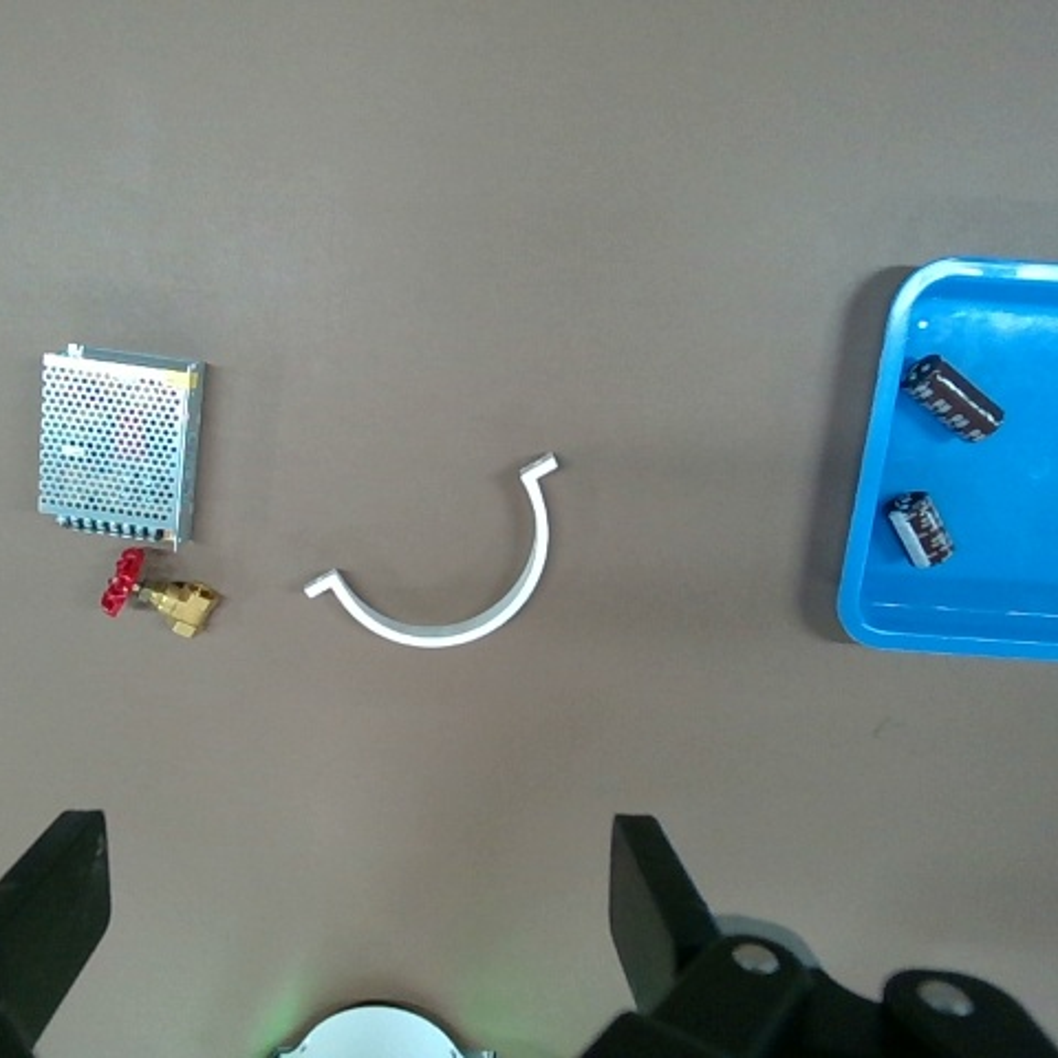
If a hook dragged the tray near (1019, 325) horizontally until it reached the nearer side edge of the picture, would it move right or left?
right
Looking from the camera, where would a wedge on the electrolytic capacitor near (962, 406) stop it from drifting sideways into the white curved clip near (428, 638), right or left?
left
Nudge the white curved clip a little leftward in the picture: are the electrolytic capacitor and the white curved clip then closer together or further apart?
further apart
